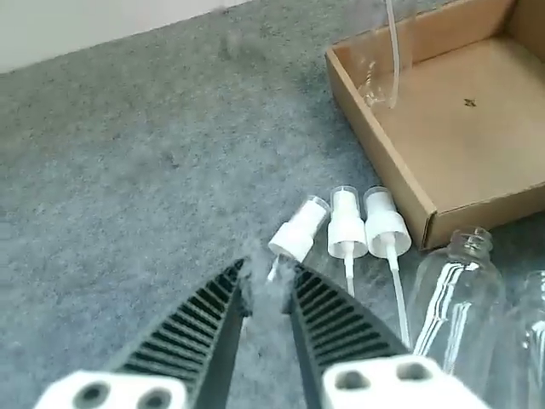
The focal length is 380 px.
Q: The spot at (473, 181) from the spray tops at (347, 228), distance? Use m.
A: 0.087
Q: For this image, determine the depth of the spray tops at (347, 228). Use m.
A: 0.220
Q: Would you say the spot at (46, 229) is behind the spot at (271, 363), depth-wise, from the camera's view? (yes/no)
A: Yes
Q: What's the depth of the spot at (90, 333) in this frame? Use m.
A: 0.244
